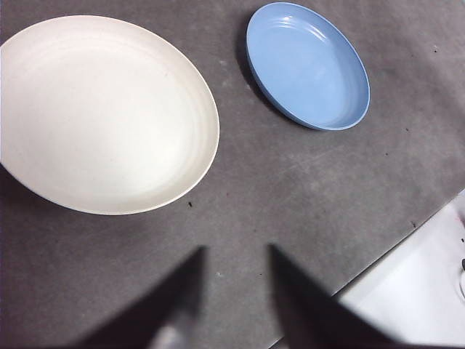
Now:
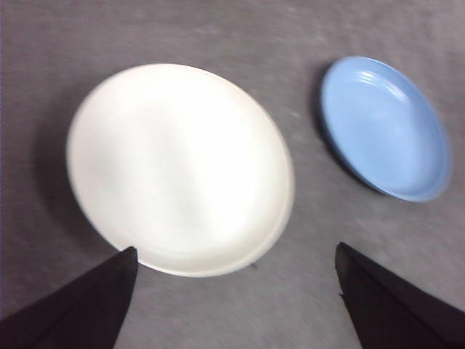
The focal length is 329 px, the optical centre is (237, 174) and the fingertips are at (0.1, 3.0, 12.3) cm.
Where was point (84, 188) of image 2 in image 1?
out of view
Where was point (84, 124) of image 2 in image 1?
out of view
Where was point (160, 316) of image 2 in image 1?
[98, 258]
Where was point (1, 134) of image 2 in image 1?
out of view
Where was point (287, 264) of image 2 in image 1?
[223, 199]
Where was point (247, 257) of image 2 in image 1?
[179, 194]
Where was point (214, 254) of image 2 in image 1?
[147, 195]
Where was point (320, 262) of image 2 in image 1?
[255, 194]
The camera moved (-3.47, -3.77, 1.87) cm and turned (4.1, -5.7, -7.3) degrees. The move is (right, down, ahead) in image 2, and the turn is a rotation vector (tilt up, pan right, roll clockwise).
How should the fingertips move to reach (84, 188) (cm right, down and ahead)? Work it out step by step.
Match in image 1: out of view, so can't triangulate
Depth by eye ≈ 25.9 cm
Right of the camera = (x − centre x) × depth / focal length = (84 − 237) × 25.9 / 329 = -12.0 cm
Down from the camera = (y − centre y) × depth / focal length = (188 − 174) × 25.9 / 329 = 1.1 cm
From the fingertips = (right, down, depth) − fingertips = (-12.0, 1.1, 25.9) − (0.1, 3.0, 12.3) = (-12.1, -1.9, 13.6) cm
Between the fingers? no
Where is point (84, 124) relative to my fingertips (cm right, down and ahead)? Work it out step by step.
Match in image 1: out of view, so can't triangulate
Depth by eye ≈ 27.4 cm
Right of the camera = (x − centre x) × depth / focal length = (84 − 237) × 27.4 / 329 = -12.7 cm
Down from the camera = (y − centre y) × depth / focal length = (124 − 174) × 27.4 / 329 = -4.2 cm
From the fingertips = (right, down, depth) − fingertips = (-12.7, -4.2, 27.4) − (0.1, 3.0, 12.3) = (-12.8, -7.2, 15.1) cm
Between the fingers? no
